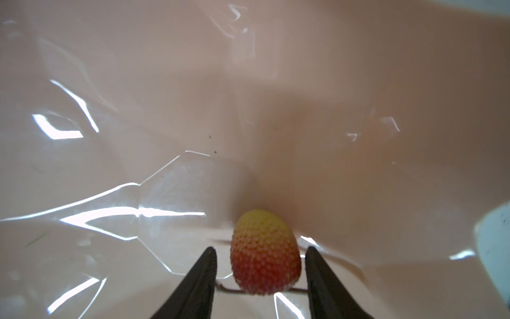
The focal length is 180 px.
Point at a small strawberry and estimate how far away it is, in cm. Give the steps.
Pixel: (264, 251)
Endpoints: (230, 258), (297, 245)
Apparent size = √((297 - 230)² + (258 - 245)²) = 68 px
Real size ≈ 3.6 cm
Depth = focal length × real size / apparent size = 180 × 3.6 / 68 = 9.5 cm
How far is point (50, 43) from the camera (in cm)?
6.5
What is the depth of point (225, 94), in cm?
7.7
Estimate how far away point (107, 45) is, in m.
0.07
